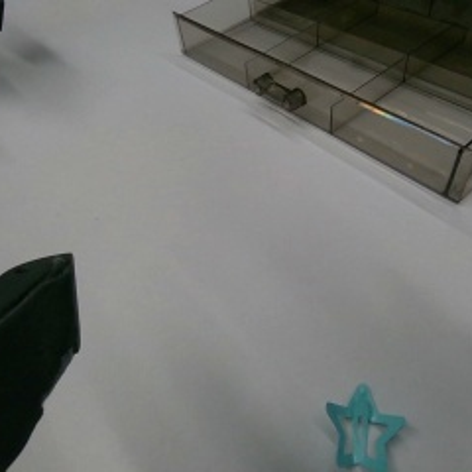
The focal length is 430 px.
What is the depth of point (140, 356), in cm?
16.7
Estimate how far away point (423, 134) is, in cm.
18.9
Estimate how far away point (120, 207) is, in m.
0.22
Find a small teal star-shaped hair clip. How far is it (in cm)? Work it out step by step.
Location: (360, 415)
Endpoints: (335, 427), (402, 427)
Apparent size = 402 - 335 = 67 px
Real size: about 2.1 cm
Depth = focal length * real size / apparent size = 430 * 2.1 / 67 = 13.5 cm
